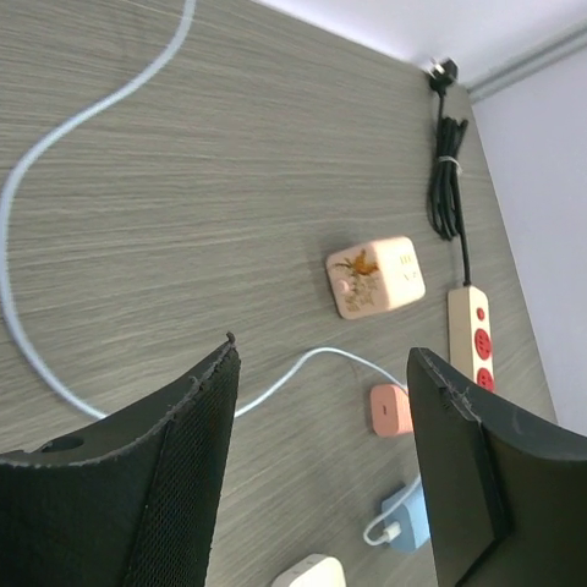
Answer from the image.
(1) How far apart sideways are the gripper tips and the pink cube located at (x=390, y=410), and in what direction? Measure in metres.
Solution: In the left-right direction, the pink cube located at (x=390, y=410) is displaced from the claw by 0.049 metres to the right.
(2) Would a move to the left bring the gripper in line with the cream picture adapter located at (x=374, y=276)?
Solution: no
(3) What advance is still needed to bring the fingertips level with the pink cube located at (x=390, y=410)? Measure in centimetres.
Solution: Along where the gripper points, the separation between its tips and the pink cube located at (x=390, y=410) is 10.3 centimetres.
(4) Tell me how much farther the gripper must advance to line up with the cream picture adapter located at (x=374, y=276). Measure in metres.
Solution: Moving straight along its axis, the tool tip reaches the level of the cream picture adapter located at (x=374, y=276) after 0.172 metres.
